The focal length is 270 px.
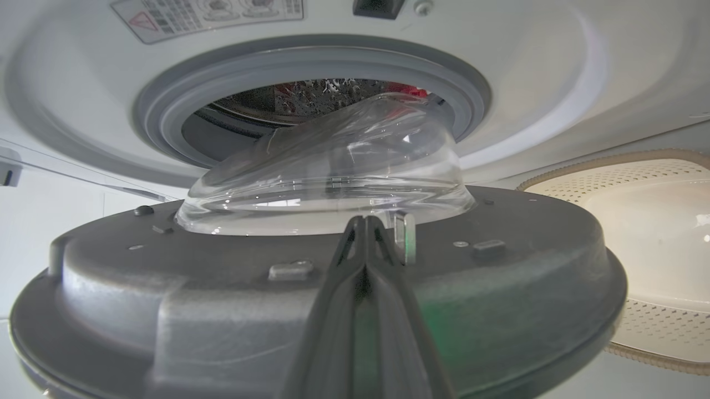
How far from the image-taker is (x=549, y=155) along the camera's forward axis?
0.890 ft

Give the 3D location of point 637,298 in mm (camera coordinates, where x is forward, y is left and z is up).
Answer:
(369, -399, -116)

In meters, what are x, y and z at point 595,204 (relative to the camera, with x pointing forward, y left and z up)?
(0.331, -0.297, 0.016)

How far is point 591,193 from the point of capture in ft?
1.07

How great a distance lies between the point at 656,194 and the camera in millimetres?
272

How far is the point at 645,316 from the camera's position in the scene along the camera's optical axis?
0.36 meters

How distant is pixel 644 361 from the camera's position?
0.34 m

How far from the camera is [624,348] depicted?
1.198ft

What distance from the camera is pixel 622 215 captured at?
0.32 metres

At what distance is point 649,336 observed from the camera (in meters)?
0.35

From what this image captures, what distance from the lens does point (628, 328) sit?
0.37m
